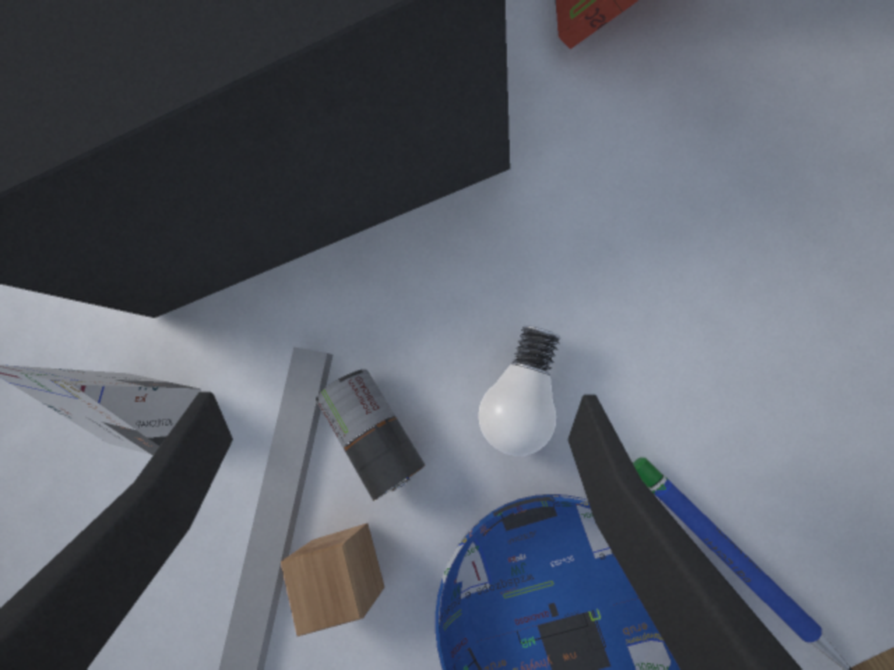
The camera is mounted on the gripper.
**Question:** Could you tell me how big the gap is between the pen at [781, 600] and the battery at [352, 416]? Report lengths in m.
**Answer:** 0.085

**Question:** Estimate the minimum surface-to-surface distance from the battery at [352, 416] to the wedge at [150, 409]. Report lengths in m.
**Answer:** 0.072

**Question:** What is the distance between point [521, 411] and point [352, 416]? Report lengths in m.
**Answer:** 0.068

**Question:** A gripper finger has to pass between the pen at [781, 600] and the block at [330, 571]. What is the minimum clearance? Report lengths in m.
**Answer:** 0.116

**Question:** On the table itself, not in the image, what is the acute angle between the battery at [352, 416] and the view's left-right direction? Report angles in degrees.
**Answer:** 56

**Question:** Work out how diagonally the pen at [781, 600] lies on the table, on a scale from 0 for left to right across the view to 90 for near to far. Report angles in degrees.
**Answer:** 46

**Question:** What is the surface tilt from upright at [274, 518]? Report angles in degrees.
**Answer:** 90

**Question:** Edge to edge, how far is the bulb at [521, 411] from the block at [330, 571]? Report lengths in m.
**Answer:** 0.067

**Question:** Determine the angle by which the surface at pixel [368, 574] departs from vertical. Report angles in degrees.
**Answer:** 0

